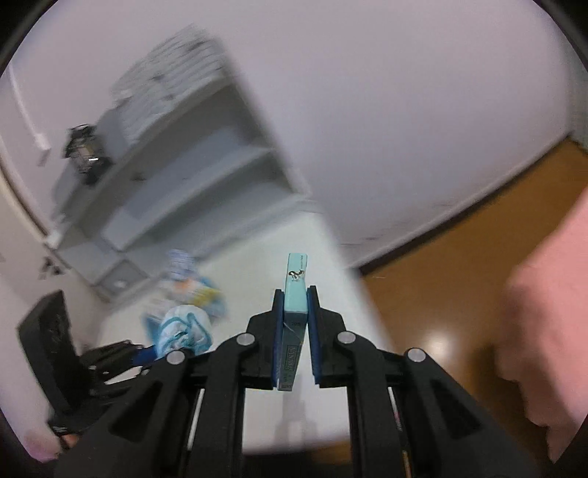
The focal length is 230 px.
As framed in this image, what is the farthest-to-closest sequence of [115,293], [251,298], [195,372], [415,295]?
[415,295] → [115,293] → [251,298] → [195,372]

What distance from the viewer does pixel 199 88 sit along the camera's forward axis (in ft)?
1.154

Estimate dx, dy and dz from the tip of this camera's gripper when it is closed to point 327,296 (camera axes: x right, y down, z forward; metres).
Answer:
(0.043, 0.040, 0.171)

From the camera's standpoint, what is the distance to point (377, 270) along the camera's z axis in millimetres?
1057

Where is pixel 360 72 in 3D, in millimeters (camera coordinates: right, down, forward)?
(187, -483, 496)

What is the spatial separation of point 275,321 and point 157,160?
614 mm

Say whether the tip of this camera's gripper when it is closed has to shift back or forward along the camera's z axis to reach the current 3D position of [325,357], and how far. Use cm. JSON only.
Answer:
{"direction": "back", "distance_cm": 6.2}

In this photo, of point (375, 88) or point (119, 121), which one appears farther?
point (375, 88)

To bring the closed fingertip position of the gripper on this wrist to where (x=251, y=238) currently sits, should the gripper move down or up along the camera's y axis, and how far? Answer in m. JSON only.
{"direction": "up", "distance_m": 0.042}

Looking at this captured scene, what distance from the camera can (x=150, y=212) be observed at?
1.894ft

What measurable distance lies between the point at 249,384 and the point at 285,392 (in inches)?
8.67

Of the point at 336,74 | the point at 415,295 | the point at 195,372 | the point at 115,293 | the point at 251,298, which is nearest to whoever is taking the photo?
the point at 195,372

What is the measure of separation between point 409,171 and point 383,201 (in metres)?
0.161

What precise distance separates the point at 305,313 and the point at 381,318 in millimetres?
917

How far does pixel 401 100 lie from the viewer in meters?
0.562

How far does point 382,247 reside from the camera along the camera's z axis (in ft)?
3.236

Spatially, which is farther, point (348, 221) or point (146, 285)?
point (348, 221)

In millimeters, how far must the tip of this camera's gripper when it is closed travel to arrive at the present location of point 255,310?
228

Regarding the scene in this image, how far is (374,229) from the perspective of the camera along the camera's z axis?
90.6cm

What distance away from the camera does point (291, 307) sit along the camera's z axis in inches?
4.08

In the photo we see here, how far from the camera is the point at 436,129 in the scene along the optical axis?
0.641 m

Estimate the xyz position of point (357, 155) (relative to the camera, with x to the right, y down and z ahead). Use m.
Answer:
(0.199, -0.276, 0.675)

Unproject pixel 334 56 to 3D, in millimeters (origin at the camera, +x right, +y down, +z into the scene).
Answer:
(108, -507, 459)

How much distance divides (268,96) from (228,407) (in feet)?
2.082

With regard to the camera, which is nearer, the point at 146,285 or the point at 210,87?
the point at 210,87

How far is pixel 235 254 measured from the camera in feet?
1.498

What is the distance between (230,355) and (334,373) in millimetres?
33
